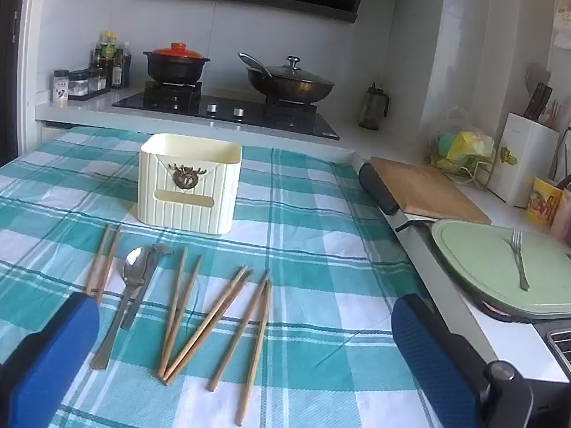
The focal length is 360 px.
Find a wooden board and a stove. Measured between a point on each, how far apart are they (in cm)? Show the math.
Wooden board: at (421, 189), depth ≈ 71.3 cm
Stove: at (167, 98), depth ≈ 121.5 cm
Gap across the image ≈ 73.6 cm
Depth gap = 121.5 − 71.3 = 50.2 cm
Distance = √(gap across the image² + depth gap²) = √(73.6² + 50.2²) = 89.1 cm
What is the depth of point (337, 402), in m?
0.302
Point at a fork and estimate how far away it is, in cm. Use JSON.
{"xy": [517, 233], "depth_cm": 53.1}
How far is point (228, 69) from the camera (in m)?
1.493
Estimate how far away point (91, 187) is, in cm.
66.1
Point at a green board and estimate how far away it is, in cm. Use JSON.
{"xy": [479, 254], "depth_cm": 47.5}
